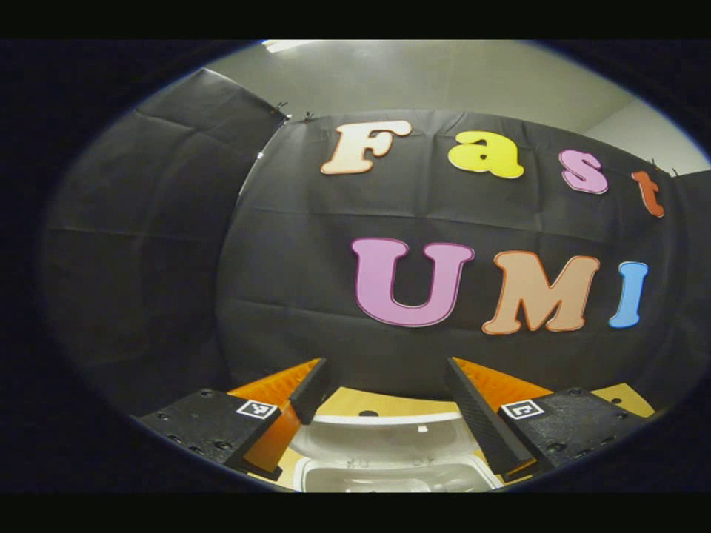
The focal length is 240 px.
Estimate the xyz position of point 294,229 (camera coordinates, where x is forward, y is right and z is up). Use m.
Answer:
(0.748, -0.205, 0.136)

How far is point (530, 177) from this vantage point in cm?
52.1

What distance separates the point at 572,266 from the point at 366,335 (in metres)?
0.673

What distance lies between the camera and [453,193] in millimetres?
607

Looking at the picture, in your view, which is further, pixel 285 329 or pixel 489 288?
pixel 285 329

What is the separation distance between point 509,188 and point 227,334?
1.113m

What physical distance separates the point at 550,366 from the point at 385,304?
0.588 m

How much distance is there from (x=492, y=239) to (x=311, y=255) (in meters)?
0.539

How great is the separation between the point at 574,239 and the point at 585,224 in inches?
3.21

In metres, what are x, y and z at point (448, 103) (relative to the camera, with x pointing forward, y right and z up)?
(0.706, 0.358, 0.805)

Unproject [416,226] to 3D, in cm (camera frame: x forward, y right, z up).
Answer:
(64.9, 17.5, 13.1)

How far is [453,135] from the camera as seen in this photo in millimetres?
620

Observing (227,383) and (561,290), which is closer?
(561,290)

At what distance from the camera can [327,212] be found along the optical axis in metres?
0.731

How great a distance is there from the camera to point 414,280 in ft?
2.108

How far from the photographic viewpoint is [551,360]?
0.472 meters

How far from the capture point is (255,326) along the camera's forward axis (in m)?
0.739

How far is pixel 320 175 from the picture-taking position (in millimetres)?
761

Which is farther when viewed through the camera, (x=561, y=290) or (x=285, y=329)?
(x=285, y=329)

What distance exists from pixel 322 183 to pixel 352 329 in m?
0.549

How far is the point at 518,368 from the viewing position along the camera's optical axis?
0.508m
